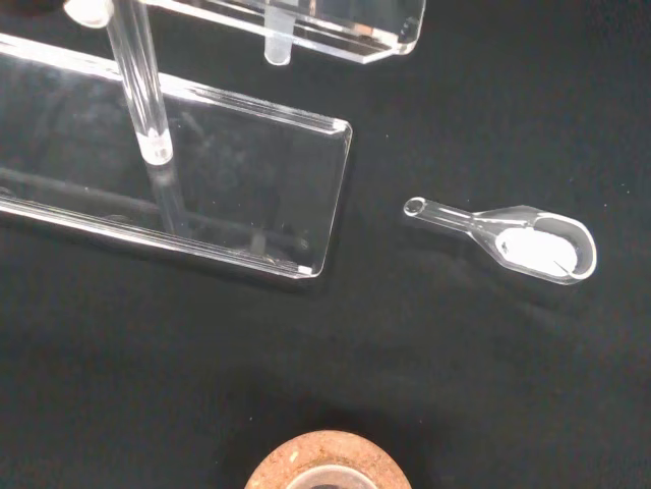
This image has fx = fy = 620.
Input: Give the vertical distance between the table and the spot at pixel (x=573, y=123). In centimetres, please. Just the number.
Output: 0.0
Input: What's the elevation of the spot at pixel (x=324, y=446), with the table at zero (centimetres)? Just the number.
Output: 2.4
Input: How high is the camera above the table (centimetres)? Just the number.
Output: 30.8
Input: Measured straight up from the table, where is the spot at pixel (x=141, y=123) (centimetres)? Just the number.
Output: 4.4
